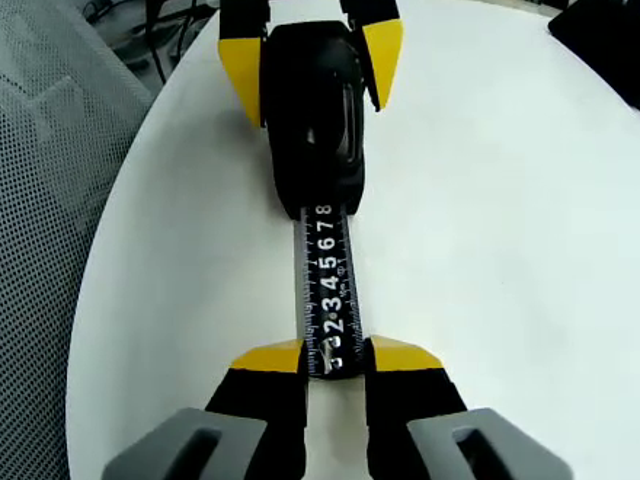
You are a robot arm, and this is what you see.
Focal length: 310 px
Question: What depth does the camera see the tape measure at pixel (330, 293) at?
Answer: Approximately 13 cm.

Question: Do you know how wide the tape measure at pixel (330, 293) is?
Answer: My estimate is 2 cm.

